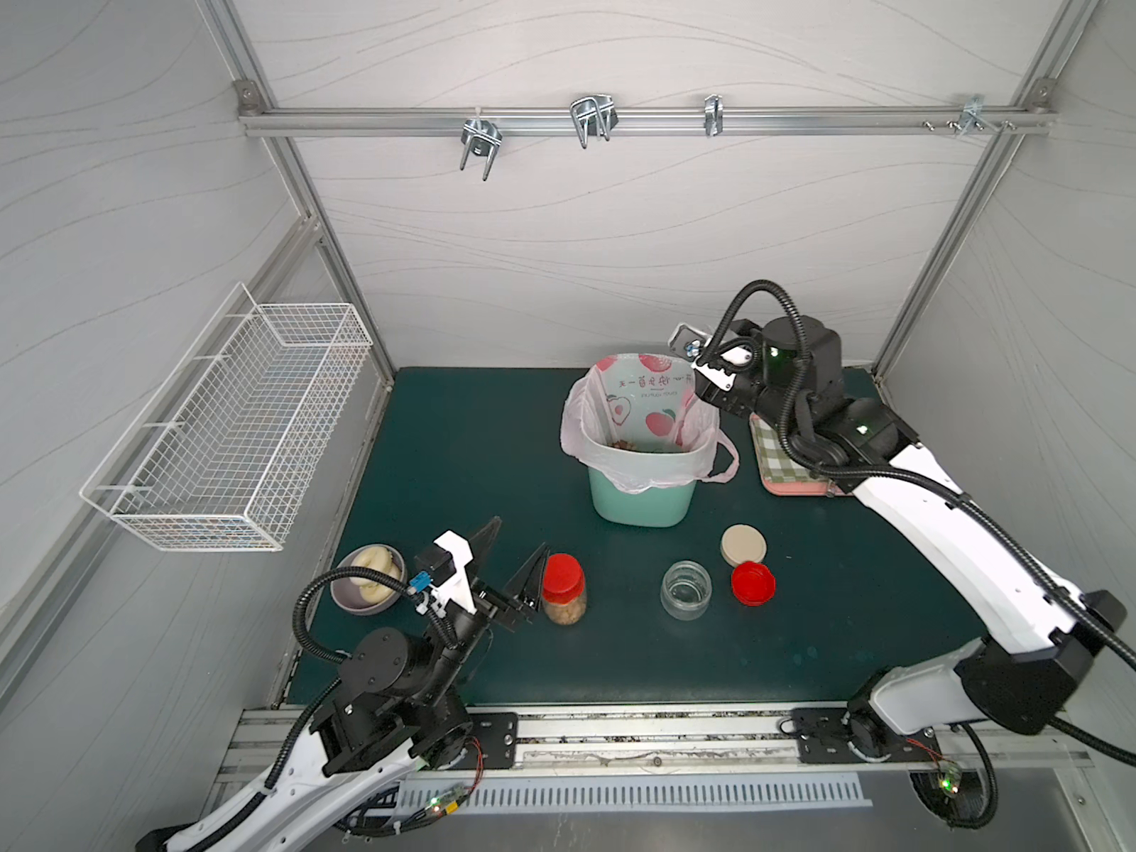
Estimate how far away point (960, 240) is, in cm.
98.9
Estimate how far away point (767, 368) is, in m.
0.509
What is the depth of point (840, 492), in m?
0.508
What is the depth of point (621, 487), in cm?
81.3
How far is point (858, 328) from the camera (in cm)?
119.3
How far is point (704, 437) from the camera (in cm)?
79.0
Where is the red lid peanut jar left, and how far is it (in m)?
(562, 588), 0.770 m
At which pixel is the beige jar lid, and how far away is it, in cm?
(742, 542), 94.2 cm
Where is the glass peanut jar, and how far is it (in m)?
(686, 586), 0.904 m
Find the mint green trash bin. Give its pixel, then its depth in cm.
(669, 505), 93.3 cm
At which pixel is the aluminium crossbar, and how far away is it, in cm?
(919, 121), 81.3 cm
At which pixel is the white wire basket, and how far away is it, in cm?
(238, 444), 70.2 cm
